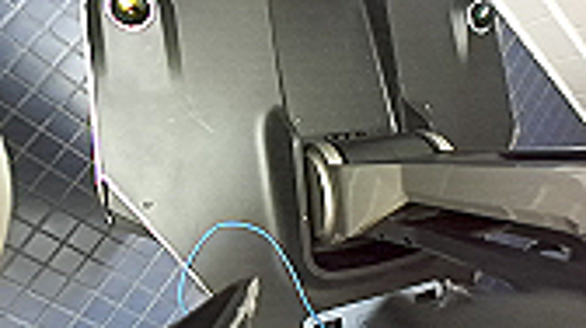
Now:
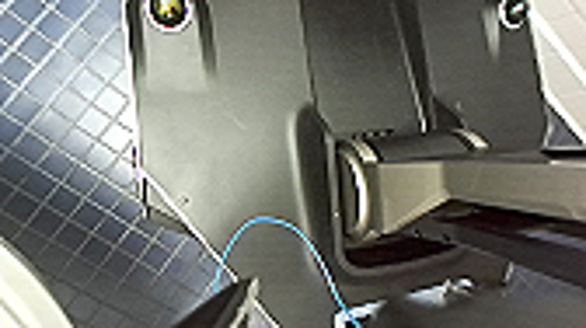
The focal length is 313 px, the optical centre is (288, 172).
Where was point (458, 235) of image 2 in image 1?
[419, 238]
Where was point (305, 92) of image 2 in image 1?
[273, 94]
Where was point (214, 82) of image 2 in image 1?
[179, 82]
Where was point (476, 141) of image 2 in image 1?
[443, 144]
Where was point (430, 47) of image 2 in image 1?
[400, 50]
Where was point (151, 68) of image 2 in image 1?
[112, 67]
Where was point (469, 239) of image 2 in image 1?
[429, 242]
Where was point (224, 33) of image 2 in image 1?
[190, 33]
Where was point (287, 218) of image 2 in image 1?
[255, 221]
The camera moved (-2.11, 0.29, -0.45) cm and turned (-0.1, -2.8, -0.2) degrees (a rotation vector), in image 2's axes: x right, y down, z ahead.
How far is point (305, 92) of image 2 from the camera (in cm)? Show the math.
In image 1: (273, 94)
Lens distortion: small
Without the rotation = (273, 94) rotated by (0.1, 2.8, 0.2) degrees = (289, 93)
Parallax in x = 289 - 305 = -16 px
Pixels from centre = 289 - 288 = 1 px
Depth = (focal length × move right - pixels from centre × move ahead) / parallax = (313 × (-2.11) - 1 × (-0.45)) / (-16) = (-660.43 - (-0.45)) / (-16) = -659.98 / (-16) = 41.2 cm
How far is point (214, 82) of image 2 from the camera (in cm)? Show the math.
In image 1: (179, 82)
Lens distortion: small
Without the rotation = (179, 82) rotated by (0.1, 2.8, 0.2) degrees = (196, 82)
Parallax in x = 196 - 214 = -18 px
Pixels from centre = 196 - 288 = -92 px
Depth = (focal length × move right - pixels from centre × move ahead) / parallax = (313 × (-2.11) - (-92) × (-0.45)) / (-18) = (-660.43 - 41.4) / (-18) = -701.83 / (-18) = 39.0 cm
